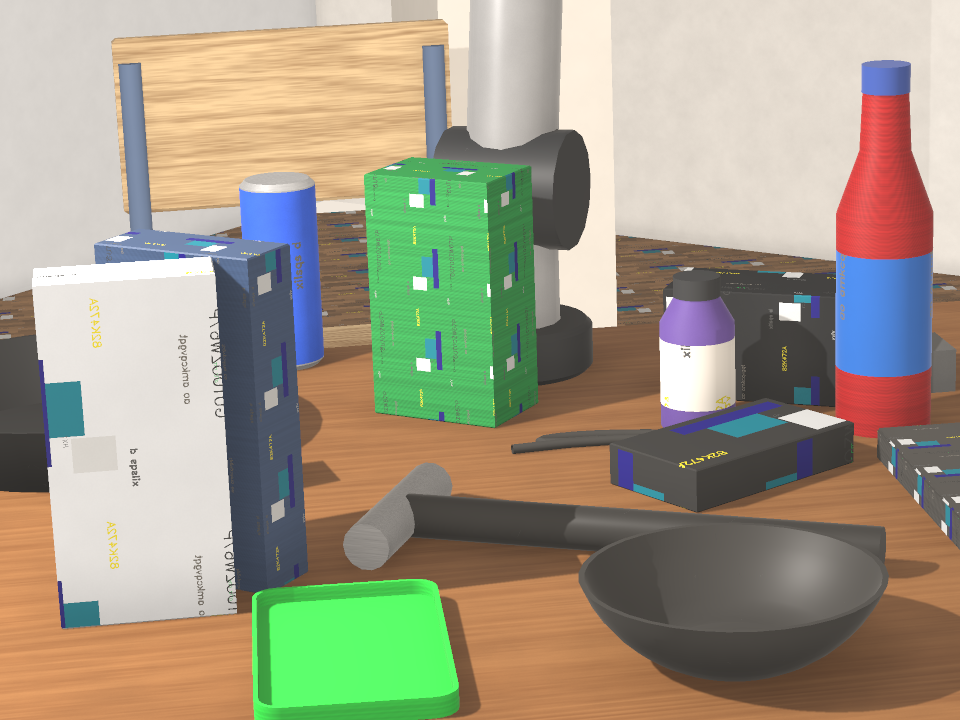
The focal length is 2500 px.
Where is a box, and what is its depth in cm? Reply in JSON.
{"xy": [731, 454], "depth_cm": 146.1}
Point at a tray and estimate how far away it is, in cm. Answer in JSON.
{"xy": [352, 652], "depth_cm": 124.9}
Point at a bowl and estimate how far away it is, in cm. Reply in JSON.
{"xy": [733, 596], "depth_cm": 128.3}
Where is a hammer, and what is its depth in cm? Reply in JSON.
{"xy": [530, 522], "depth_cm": 138.1}
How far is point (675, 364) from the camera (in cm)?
158.0
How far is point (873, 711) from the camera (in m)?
1.17
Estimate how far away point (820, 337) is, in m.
1.62
